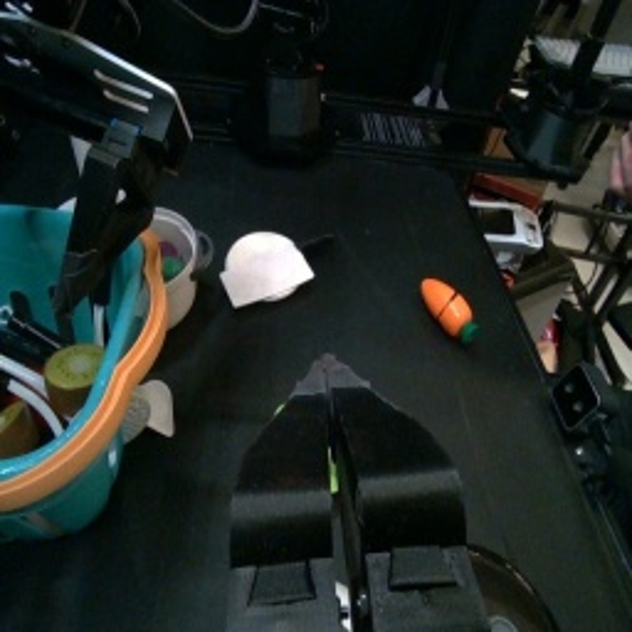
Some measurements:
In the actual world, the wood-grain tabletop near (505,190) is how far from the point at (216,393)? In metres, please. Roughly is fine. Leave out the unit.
no wood-grain tabletop in view
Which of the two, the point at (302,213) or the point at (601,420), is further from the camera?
point at (302,213)
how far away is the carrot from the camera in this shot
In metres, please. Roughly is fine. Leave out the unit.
0.43
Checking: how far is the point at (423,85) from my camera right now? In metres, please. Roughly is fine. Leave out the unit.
0.76
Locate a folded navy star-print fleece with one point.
can't see any folded navy star-print fleece
